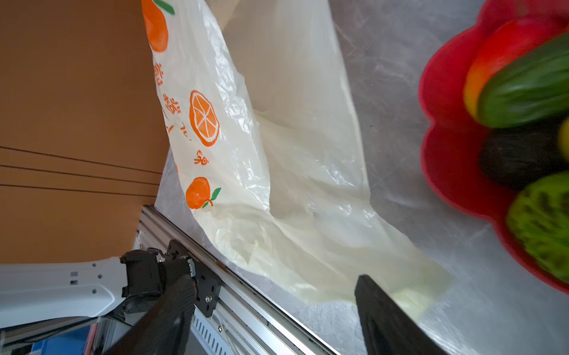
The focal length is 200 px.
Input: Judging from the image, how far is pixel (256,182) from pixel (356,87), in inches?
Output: 8.2 inches
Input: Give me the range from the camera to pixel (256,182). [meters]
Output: 0.179 meters
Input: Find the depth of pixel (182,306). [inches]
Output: 3.2 inches
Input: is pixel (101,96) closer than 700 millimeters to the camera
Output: Yes
